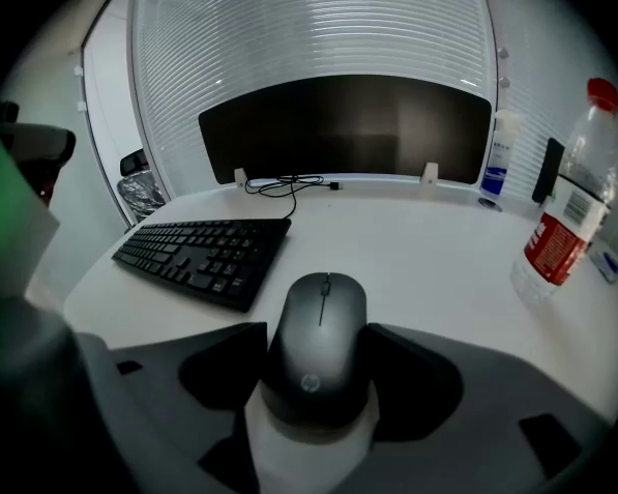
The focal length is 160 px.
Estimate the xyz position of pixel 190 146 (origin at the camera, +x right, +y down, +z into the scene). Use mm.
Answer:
(-435, -372, 441)

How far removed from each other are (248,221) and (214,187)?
0.450m

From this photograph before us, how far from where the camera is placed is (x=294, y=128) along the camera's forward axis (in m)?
0.337

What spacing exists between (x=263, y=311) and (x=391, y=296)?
112mm

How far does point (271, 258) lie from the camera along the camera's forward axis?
0.528 feet

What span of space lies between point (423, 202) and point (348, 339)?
299 mm

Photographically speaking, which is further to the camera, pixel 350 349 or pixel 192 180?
pixel 192 180

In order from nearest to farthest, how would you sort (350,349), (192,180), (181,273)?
(350,349)
(181,273)
(192,180)

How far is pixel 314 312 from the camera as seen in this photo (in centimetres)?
9.7

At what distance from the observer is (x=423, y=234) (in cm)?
18.4

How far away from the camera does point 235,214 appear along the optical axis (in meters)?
0.298

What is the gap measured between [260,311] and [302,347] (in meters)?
0.059

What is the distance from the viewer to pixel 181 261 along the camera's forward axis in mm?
165

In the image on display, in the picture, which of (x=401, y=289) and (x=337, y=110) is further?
(x=337, y=110)

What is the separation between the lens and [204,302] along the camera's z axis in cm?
13.5

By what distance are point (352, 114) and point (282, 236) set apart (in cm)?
33.9

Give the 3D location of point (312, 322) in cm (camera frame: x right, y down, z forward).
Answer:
(0.2, 4.8, 9.3)

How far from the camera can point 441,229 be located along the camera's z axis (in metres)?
0.188

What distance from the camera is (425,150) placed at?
0.976 ft

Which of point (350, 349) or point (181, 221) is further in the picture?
point (181, 221)

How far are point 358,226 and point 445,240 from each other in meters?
0.122

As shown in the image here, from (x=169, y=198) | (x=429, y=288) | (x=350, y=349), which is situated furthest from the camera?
(x=169, y=198)

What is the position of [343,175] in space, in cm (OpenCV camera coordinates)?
(9.1, -19.2, 39.4)
